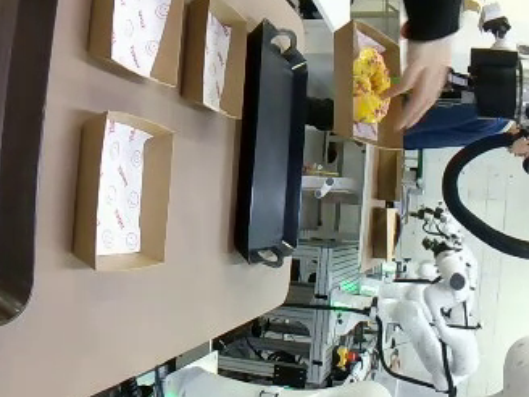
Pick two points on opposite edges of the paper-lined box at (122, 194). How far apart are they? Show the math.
Actual size ≈ 15.7 cm
Opposite edges: (116, 270), (129, 115)
Size in the image = sqrt((129 - 116)^2 + (270 - 115)^2) = 156 px
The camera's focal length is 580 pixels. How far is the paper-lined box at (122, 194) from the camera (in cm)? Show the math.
Depth = focal length * actual size / size in the image = 580 * 15.7 / 156 = 58.4 cm
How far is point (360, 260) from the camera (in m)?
2.562
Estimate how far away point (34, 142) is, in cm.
42.2
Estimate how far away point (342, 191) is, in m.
2.755
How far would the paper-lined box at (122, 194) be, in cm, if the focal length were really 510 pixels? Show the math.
Depth = focal length * actual size / size in the image = 510 * 15.7 / 156 = 51.3 cm
